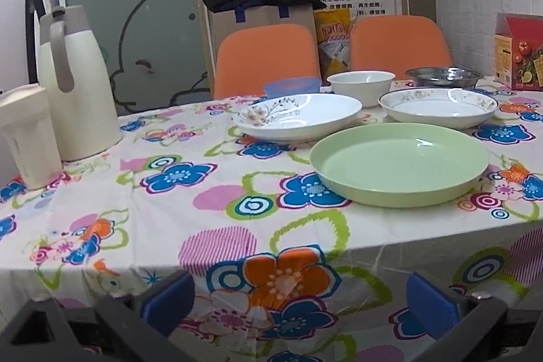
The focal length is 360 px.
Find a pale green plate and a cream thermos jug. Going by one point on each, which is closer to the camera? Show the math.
Pale green plate: at (406, 165), depth ~ 36.9 cm
Cream thermos jug: at (72, 70), depth ~ 46.0 cm
Compare the depths: 36.9 < 46.0
Closer: pale green plate
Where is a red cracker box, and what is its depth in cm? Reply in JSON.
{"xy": [538, 52], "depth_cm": 59.7}
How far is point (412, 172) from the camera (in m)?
0.351
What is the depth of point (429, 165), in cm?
36.3
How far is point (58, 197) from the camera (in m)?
0.384
